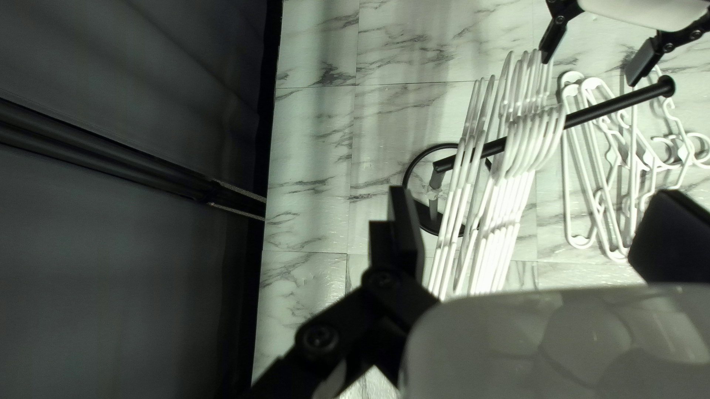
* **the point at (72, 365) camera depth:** 48.0 centimeters
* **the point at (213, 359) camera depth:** 76.4 centimeters
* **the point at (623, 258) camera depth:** 61.2 centimeters
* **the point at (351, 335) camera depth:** 9.9 centimeters
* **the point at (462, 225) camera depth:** 41.8 centimeters
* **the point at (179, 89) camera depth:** 66.9 centimeters
